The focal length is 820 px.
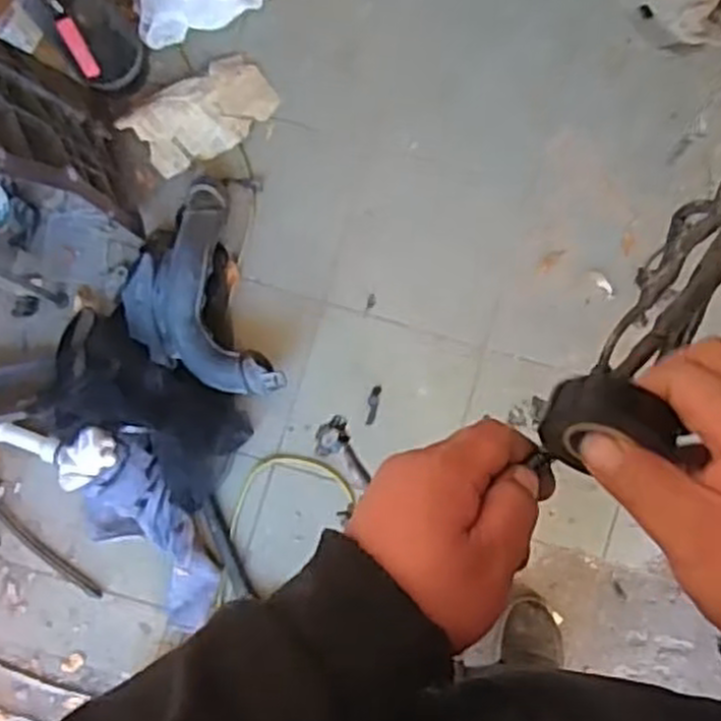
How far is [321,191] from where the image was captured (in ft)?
5.08

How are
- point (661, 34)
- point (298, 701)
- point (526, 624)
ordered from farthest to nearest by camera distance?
point (526, 624) > point (661, 34) > point (298, 701)

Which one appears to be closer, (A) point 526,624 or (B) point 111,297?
(A) point 526,624

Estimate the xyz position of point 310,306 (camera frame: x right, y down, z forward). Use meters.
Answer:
(-0.083, -0.088, 1.514)

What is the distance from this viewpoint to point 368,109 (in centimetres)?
157.2

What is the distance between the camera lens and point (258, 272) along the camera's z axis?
60.58 inches

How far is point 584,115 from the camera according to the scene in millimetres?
1513

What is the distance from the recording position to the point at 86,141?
1.47 meters

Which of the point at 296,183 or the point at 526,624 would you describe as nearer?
the point at 526,624

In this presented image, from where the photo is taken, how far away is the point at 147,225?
157.0 cm

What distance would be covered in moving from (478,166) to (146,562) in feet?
3.03

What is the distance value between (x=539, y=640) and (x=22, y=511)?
937mm

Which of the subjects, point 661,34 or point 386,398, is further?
point 386,398

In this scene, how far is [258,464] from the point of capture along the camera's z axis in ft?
4.78

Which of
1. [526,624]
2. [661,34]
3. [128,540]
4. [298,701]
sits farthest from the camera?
[128,540]

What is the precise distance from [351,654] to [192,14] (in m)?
1.49

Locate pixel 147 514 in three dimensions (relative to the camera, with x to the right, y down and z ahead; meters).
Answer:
(-0.358, 0.270, 1.422)

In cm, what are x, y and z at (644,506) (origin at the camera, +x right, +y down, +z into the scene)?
(12.1, 6.3, 33.1)

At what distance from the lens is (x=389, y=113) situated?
1569mm

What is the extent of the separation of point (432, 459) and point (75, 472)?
119.5 cm

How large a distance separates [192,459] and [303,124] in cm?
64.3

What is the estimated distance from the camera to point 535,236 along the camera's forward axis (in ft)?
4.92

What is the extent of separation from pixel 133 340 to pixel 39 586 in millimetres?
463
